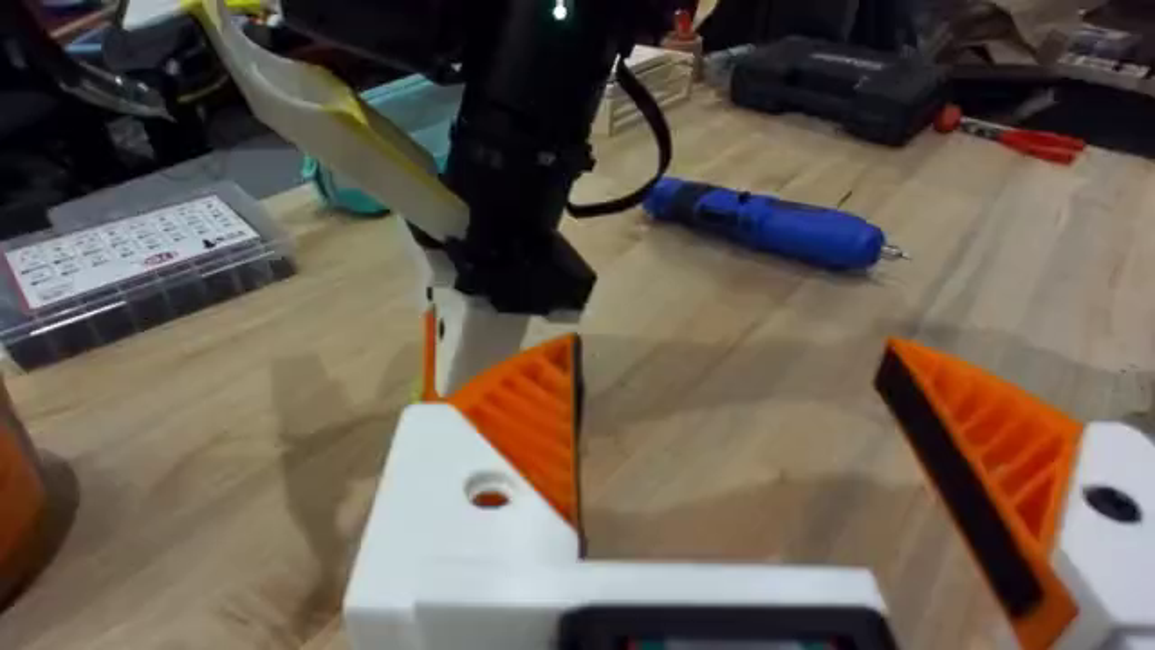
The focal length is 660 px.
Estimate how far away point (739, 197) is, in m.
0.567
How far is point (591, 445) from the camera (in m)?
0.390
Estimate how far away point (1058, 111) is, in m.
0.853
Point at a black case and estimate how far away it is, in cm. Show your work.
Location: (868, 89)
Edge pixels: (735, 68), (939, 109)
Span in the image = sqrt((939 - 735)^2 + (109 - 68)^2) = 208 px
Physical span ≈ 24.9 cm
Distance from the camera = focal length * physical span / span in the image = 660 * 24.9 / 208 = 79.0 cm
